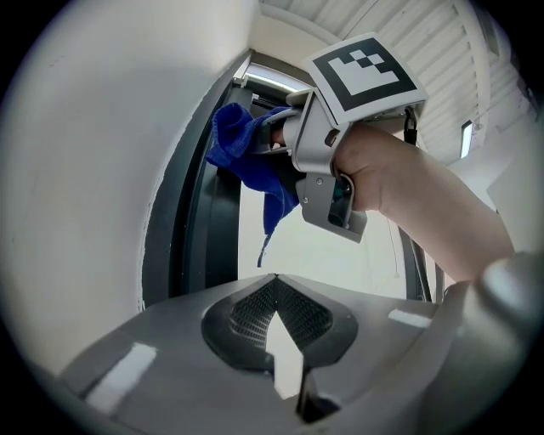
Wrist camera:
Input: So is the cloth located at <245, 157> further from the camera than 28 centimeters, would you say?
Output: No
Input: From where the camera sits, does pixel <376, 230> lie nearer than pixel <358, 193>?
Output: No
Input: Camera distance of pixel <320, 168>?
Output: 10.3 centimeters
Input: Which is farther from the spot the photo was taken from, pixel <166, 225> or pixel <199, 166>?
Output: Pixel <199, 166>
